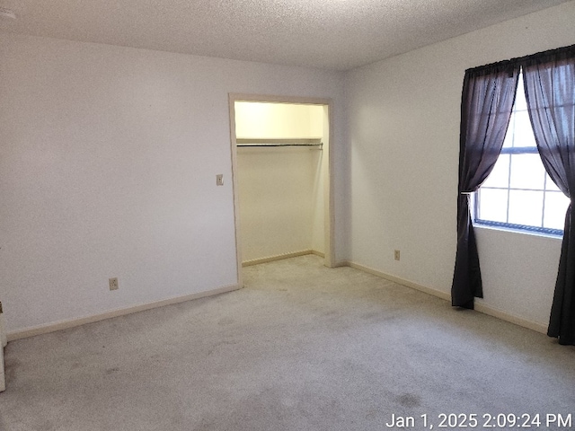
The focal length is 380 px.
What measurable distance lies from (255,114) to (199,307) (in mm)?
2529

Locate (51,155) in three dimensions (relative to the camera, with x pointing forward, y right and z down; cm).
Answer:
(318, -196, -50)

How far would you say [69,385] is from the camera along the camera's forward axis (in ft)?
8.06

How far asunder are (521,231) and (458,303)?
82cm

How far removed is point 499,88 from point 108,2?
291 centimetres

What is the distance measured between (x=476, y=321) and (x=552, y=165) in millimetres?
1368

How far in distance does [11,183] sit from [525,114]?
4122 mm

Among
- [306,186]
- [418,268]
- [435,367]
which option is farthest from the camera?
[306,186]

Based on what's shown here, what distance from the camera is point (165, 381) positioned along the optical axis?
8.13ft

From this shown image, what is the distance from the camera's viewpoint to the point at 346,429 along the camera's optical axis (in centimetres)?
198

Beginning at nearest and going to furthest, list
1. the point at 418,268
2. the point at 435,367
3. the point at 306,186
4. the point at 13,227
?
the point at 435,367
the point at 13,227
the point at 418,268
the point at 306,186

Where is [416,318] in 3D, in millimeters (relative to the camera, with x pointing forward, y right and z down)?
(3309, 1116, 891)

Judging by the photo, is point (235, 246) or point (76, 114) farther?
point (235, 246)

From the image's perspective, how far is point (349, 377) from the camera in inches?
96.3

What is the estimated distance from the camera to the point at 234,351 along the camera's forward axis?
9.29ft

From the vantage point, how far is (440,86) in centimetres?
355

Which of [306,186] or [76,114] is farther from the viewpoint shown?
[306,186]

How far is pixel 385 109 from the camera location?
416 cm

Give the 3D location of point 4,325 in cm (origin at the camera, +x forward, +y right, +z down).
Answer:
(308, -228, 89)

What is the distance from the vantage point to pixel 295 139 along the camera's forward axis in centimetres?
513

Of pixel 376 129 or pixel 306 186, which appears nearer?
pixel 376 129

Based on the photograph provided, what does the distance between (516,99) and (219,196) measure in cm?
279

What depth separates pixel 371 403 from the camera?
2.18 m
